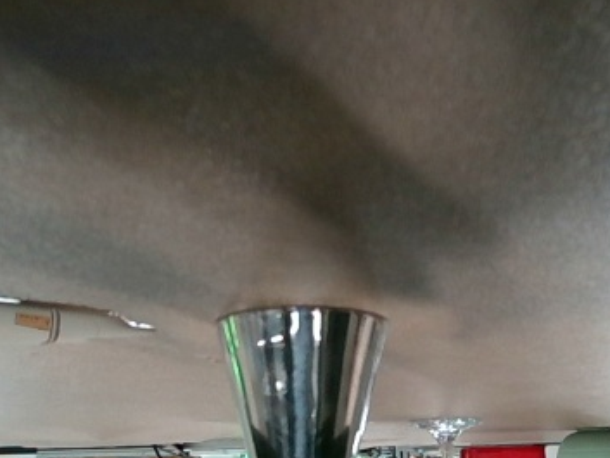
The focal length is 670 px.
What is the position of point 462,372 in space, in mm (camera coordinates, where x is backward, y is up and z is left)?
(-248, -54, -60)

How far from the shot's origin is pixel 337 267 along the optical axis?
0.368ft

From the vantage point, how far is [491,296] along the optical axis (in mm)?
133

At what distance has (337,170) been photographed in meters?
0.08

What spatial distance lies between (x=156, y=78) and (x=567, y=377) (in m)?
0.26

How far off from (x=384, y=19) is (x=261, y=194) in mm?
36

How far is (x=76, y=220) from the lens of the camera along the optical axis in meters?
0.09

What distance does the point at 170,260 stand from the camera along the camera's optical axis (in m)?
0.11

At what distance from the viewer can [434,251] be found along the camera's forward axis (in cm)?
10.5

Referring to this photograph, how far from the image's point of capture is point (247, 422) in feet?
0.49

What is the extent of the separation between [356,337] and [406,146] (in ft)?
0.26

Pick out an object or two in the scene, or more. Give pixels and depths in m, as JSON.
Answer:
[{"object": "jigger", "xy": [305, 412], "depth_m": 0.139}]

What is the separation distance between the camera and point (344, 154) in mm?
73

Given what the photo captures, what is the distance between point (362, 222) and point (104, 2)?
0.05 meters

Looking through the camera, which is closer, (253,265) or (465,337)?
(253,265)

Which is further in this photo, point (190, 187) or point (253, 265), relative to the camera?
point (253, 265)

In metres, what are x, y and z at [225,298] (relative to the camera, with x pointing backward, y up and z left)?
(-0.133, -0.014, 0.015)

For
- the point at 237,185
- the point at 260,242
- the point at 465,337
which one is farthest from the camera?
the point at 465,337
